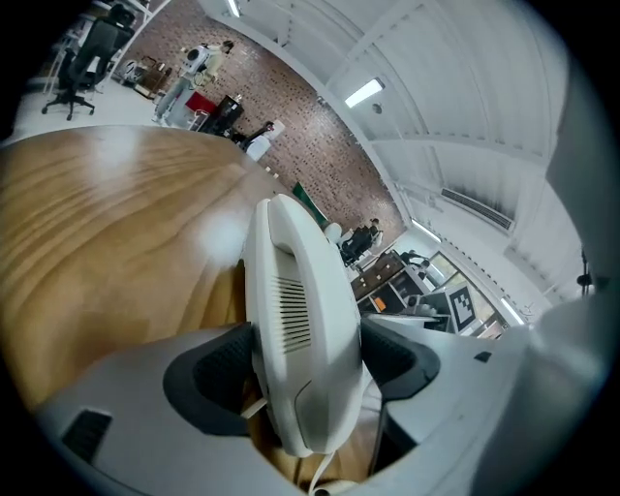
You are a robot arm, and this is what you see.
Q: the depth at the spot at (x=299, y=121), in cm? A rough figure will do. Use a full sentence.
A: Along the camera's viewing axis, the spot at (x=299, y=121) is 257 cm out.
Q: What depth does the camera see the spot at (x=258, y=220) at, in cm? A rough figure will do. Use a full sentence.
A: The spot at (x=258, y=220) lies at roughly 13 cm from the camera.
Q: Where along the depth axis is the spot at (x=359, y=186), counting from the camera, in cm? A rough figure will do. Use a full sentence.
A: From where the picture was taken, the spot at (x=359, y=186) is about 360 cm away.
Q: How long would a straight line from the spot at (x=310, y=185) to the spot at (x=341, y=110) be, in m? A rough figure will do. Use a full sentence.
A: The vector from the spot at (x=310, y=185) to the spot at (x=341, y=110) has a length of 1.90 m.
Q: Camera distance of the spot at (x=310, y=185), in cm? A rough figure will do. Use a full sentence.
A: The spot at (x=310, y=185) appears at a camera distance of 340 cm.
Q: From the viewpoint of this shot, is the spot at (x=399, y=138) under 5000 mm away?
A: yep
